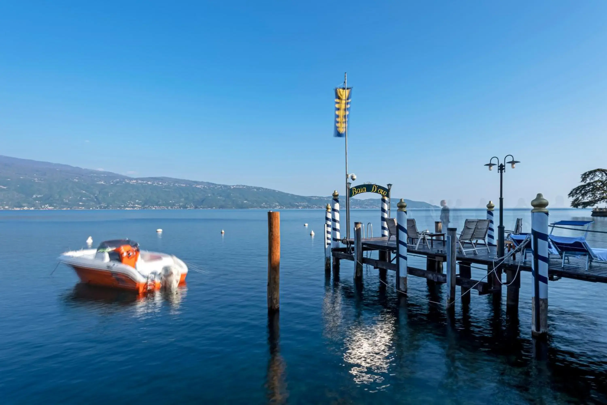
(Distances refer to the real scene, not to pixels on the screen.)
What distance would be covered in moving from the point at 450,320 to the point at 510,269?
2.53 meters

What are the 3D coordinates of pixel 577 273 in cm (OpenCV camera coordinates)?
(694, 179, 864)

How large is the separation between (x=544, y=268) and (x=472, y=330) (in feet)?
10.5

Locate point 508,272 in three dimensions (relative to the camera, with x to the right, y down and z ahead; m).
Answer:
(6.83, 2.34, 11.35)

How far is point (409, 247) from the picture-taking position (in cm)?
1473

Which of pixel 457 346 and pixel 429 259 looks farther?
pixel 429 259

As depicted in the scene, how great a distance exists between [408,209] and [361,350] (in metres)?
6.30

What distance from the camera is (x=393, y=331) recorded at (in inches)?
421

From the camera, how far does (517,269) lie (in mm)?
10164

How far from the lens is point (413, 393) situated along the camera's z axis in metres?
7.02

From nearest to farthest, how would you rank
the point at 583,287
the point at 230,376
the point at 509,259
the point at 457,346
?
the point at 230,376 → the point at 457,346 → the point at 509,259 → the point at 583,287

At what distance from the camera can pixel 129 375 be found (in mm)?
7930

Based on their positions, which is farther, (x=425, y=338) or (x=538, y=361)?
(x=425, y=338)

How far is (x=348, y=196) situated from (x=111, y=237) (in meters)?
45.4

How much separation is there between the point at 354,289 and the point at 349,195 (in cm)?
553

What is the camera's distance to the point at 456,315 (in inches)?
480

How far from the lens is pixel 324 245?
1430 inches

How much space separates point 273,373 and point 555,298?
43.1ft

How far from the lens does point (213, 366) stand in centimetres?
834

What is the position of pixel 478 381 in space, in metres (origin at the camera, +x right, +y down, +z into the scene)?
(3.84, 3.92, 7.49)

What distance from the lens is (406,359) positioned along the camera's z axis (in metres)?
8.64

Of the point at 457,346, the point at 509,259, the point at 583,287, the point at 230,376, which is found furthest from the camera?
the point at 583,287

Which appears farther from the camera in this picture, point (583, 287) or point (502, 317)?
point (583, 287)
